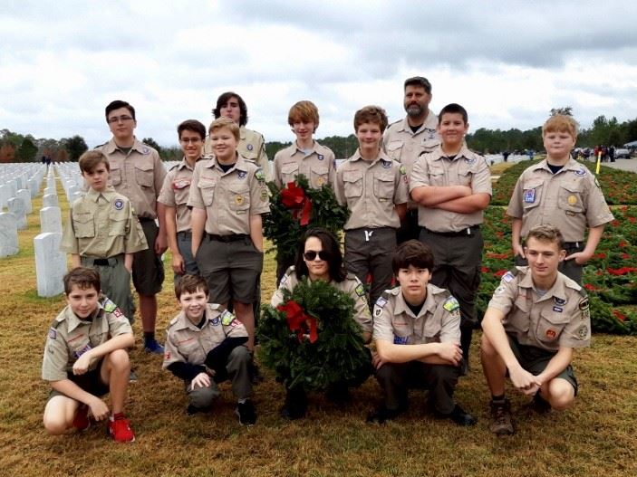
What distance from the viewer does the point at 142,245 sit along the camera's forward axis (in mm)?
4391

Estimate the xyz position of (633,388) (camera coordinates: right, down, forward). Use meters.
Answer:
(2.23, 1.06, 4.02)

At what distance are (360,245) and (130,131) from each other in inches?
84.3

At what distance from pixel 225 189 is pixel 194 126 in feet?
2.70

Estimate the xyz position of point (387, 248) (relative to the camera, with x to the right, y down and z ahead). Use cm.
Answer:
(51, 7, 425)

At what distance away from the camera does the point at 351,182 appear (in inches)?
171

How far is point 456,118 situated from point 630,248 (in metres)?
5.50

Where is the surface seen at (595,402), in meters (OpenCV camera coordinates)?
(1.87, 1.11, 3.84)

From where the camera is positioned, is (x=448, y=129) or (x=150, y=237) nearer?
(x=448, y=129)

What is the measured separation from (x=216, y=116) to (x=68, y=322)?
7.37ft

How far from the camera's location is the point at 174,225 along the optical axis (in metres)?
4.63

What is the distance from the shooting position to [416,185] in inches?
165

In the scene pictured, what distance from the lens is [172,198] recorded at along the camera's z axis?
183 inches

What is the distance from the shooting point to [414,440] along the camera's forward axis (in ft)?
11.0

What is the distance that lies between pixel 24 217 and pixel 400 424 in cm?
1167

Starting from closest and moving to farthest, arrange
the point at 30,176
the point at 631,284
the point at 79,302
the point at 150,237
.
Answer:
the point at 79,302, the point at 150,237, the point at 631,284, the point at 30,176

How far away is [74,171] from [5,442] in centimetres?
2413

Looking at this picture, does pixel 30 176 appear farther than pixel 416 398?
Yes

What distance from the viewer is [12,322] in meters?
5.79

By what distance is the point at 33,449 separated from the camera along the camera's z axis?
11.0ft

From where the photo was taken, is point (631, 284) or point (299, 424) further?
point (631, 284)

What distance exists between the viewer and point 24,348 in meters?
5.05

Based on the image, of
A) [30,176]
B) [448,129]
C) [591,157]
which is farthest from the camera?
[591,157]
